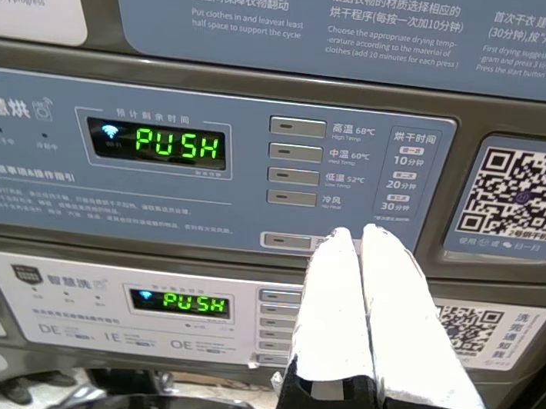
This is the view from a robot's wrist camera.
Which sits in front relative to the camera, the green PUSH display or the long grey start button? Reply in plain English. Answer: the green PUSH display
What's the real length of the green PUSH display, longest dimension? Reply in plain English. Answer: Probably 2.8 inches.
Distance between the green PUSH display and the long grey start button please
Reply in plain English. Answer: My estimate is 3.5 inches.
